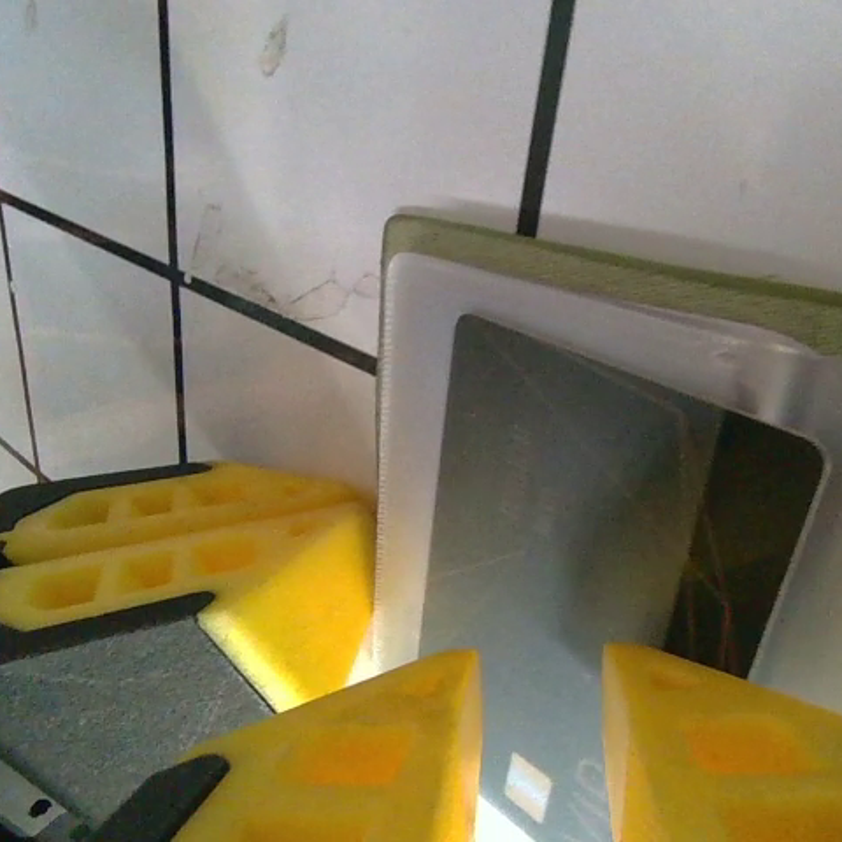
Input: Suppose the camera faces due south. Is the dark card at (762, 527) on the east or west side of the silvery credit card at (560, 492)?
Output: west
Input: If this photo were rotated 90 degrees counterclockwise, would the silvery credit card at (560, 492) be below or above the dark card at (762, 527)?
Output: below
